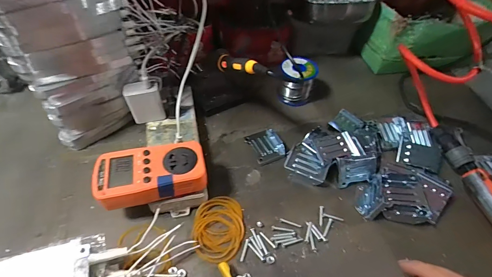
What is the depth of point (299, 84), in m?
0.510
